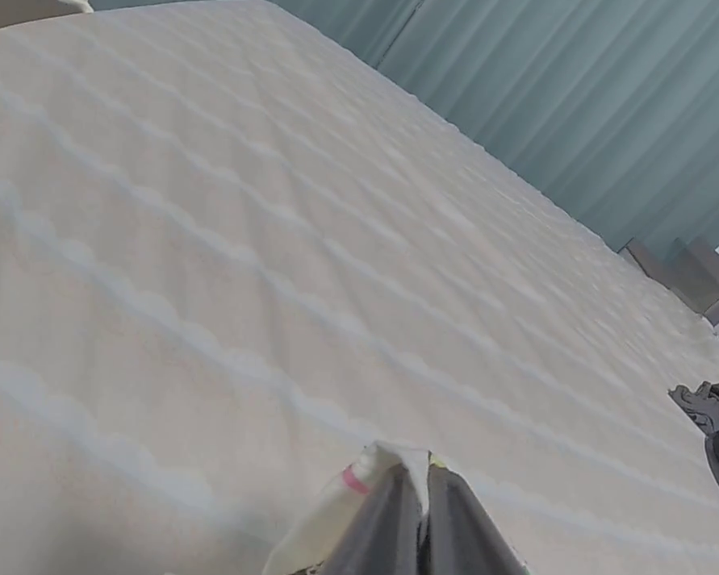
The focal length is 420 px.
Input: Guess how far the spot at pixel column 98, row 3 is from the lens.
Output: About 126.3 cm from the camera.
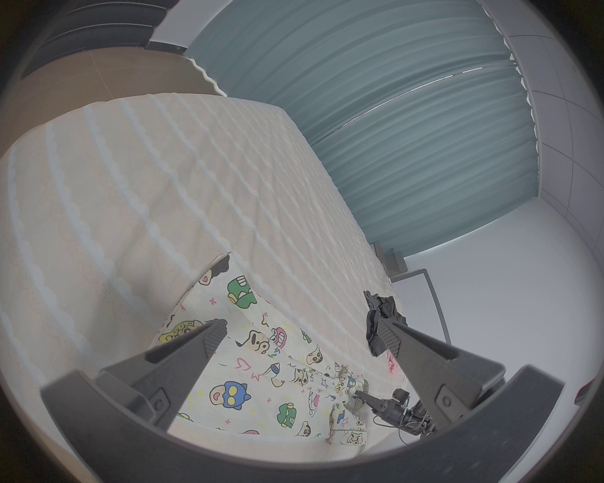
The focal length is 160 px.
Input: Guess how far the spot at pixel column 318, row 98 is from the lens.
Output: About 104.5 cm from the camera.
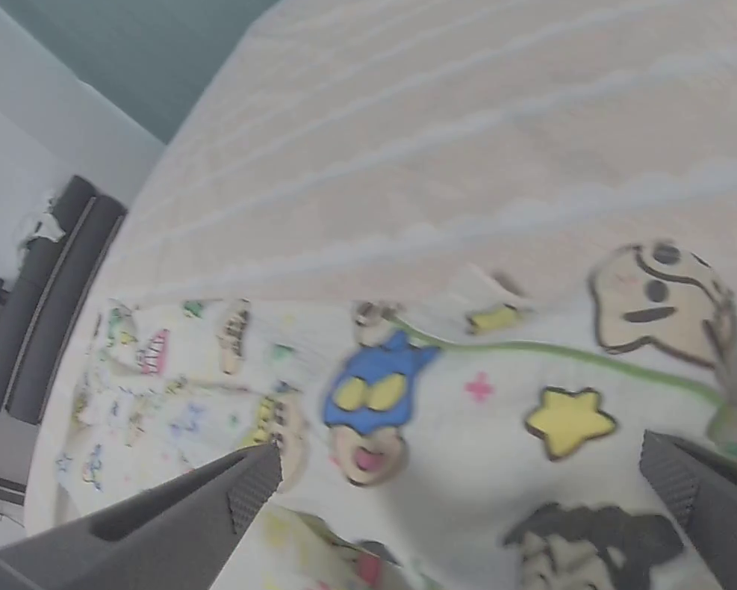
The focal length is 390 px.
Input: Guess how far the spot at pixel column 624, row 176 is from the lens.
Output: About 13.2 cm from the camera.
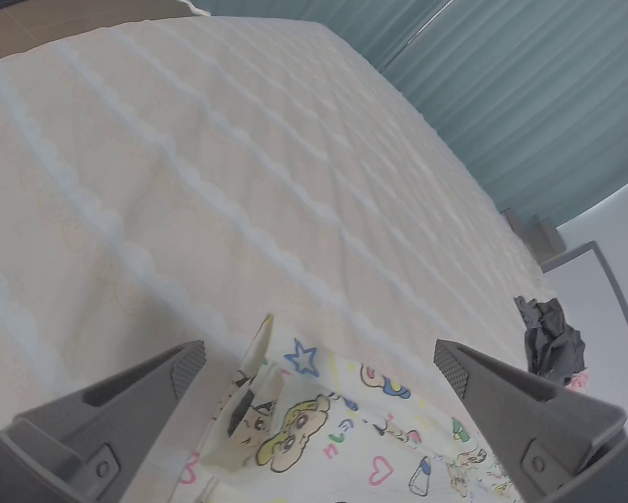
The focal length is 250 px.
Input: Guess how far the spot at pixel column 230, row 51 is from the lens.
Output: About 29.2 cm from the camera.
